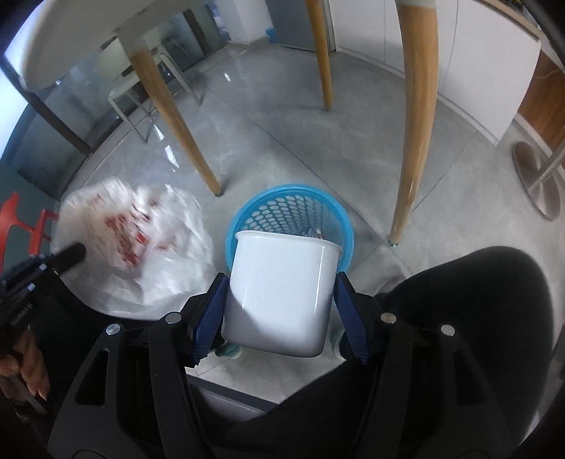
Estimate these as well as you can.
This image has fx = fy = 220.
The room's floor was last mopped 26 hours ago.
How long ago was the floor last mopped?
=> 26 hours ago
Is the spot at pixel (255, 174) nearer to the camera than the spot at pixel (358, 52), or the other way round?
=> The spot at pixel (255, 174) is the nearer one.
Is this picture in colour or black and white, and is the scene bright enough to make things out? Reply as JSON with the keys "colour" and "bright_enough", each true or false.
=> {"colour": true, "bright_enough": true}
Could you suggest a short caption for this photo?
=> Gripper holding a white container above a blue basket
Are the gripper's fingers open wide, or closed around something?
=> Closed around something
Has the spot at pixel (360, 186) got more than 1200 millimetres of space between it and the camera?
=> no
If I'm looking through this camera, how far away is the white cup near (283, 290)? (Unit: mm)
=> Looks like 100 millimetres.
